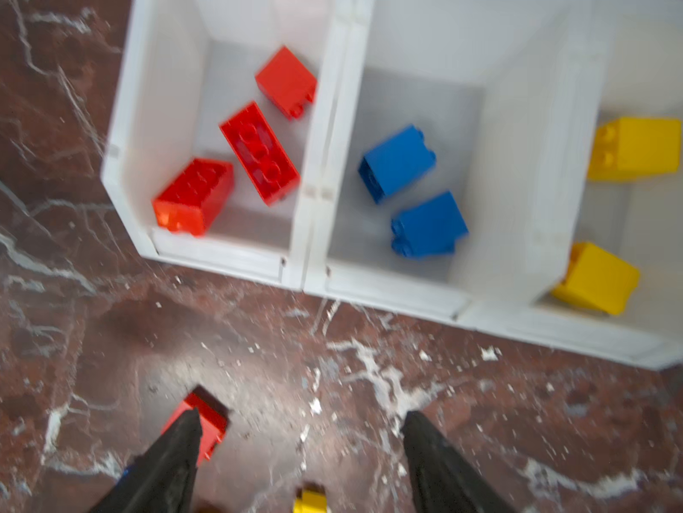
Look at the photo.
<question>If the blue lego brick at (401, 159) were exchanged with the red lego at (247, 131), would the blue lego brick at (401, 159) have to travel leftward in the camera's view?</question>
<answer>yes</answer>
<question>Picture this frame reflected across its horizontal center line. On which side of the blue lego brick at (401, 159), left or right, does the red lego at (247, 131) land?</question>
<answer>left</answer>
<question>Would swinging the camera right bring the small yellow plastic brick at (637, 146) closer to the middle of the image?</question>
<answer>yes</answer>
